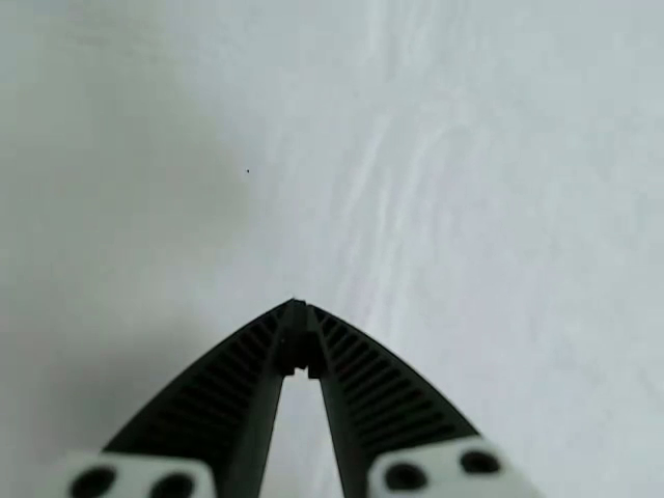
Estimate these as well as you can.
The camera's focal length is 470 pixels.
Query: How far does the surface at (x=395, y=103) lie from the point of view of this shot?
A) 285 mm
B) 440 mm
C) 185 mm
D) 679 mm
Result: C
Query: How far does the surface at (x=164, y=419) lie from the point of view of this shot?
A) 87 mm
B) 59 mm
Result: A
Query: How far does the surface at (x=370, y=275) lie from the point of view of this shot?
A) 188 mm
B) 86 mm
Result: A
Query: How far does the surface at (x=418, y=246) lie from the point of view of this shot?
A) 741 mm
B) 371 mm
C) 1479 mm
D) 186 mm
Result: D
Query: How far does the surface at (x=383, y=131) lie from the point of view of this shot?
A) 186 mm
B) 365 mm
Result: A
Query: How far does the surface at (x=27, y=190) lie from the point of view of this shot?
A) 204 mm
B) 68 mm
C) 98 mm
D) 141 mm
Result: A
